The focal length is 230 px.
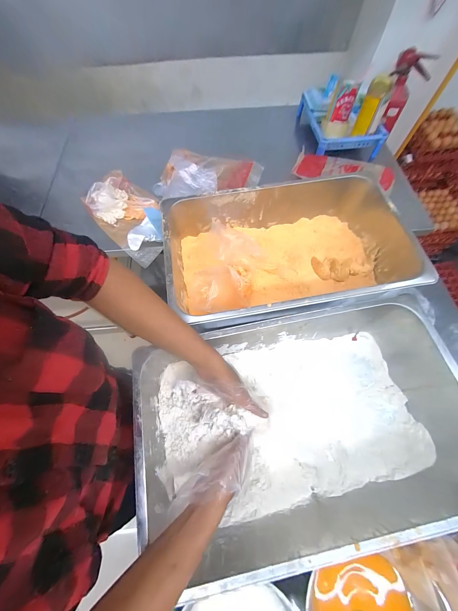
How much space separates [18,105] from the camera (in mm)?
1120

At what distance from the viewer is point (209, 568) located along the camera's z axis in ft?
0.994

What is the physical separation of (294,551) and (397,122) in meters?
1.503

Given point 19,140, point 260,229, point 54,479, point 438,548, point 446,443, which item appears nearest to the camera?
point 54,479

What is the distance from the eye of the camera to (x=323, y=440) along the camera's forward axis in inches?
18.39

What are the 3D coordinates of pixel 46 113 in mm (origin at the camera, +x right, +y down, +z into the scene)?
(-904, -950, 1139)

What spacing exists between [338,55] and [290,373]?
5.124ft

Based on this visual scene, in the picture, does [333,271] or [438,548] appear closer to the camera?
[438,548]

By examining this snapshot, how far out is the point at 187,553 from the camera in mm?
272

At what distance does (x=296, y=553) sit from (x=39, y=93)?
182.0cm

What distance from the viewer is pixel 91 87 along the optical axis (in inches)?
39.97

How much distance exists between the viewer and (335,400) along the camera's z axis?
0.505m

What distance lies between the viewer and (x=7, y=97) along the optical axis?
1098 mm

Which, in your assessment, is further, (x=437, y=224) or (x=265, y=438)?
(x=437, y=224)

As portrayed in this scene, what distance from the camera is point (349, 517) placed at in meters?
0.348

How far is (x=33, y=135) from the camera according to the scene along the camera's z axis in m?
1.141

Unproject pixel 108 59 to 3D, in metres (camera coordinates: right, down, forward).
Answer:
(-0.523, -1.067, 0.997)

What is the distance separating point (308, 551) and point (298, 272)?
20.33 inches

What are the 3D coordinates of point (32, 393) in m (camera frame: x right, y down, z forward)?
(-0.177, 0.079, 0.207)

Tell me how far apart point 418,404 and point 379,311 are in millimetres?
201

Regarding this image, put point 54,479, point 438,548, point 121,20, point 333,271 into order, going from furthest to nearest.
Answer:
point 121,20 > point 333,271 > point 438,548 > point 54,479

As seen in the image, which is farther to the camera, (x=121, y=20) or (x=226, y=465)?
(x=121, y=20)

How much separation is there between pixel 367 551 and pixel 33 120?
6.242 feet
